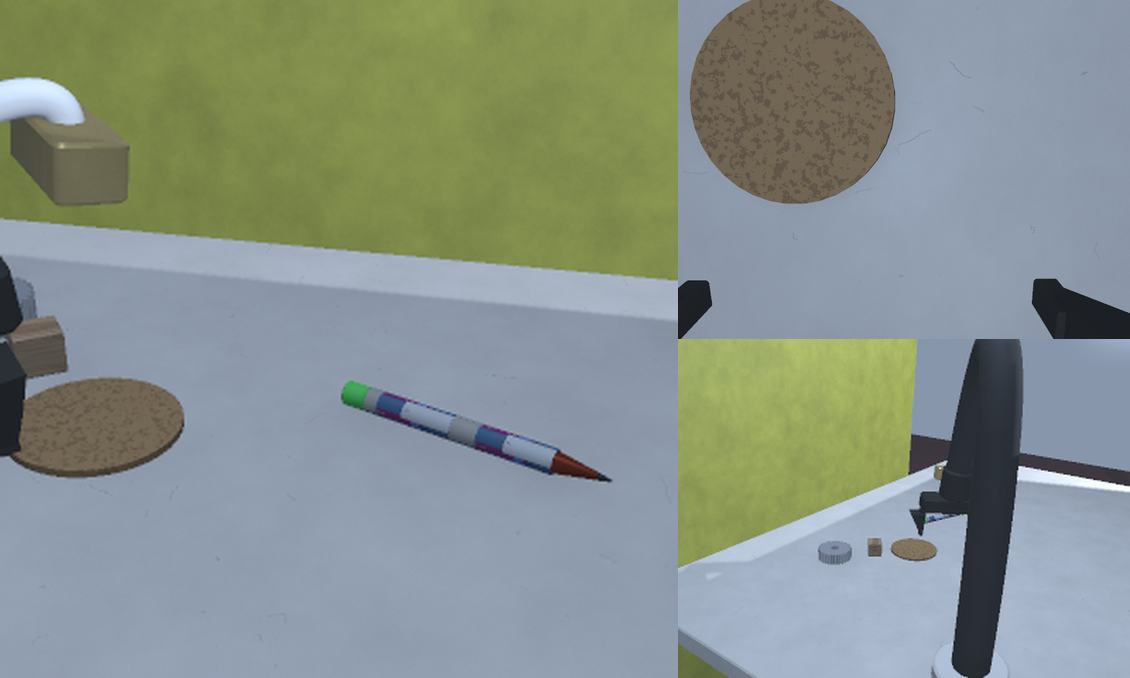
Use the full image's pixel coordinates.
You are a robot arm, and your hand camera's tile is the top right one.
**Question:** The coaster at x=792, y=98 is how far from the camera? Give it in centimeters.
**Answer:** 14.1 centimeters

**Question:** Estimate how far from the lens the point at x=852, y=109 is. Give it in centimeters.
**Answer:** 14.0 centimeters

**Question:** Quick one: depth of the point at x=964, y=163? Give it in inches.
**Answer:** 5.6 inches

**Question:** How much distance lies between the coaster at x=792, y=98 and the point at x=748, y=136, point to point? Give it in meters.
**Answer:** 0.026 meters

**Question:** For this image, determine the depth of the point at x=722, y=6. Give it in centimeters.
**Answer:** 14.3 centimeters

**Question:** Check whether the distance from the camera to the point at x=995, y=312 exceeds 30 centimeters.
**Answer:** no

